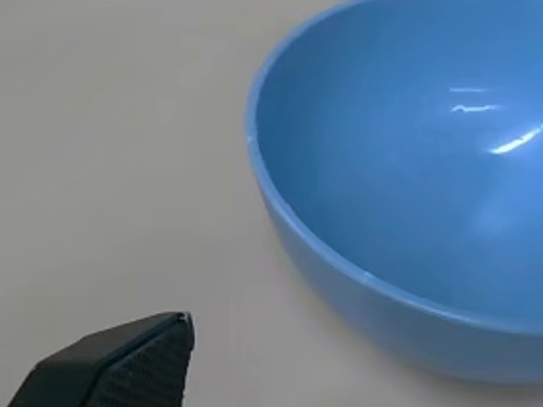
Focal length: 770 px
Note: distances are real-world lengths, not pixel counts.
The straight-line distance between the spot at (273, 197) and the spot at (279, 300) is 5.3 cm.
In camera coordinates, the spot at (279, 300) has a depth of 21.0 cm.
Depth comparison of the spot at (396, 221) and the spot at (183, 355): the farther is the spot at (396, 221).
The distance from the spot at (265, 152) to the spot at (183, 355) is 9.2 cm.
Measured from the camera, the spot at (273, 197) is 16.4 cm away.
Seen from the camera, the spot at (475, 152) lies at a depth of 23.7 cm.
Seen from the camera, the spot at (265, 152) lies at a depth of 18.6 cm.
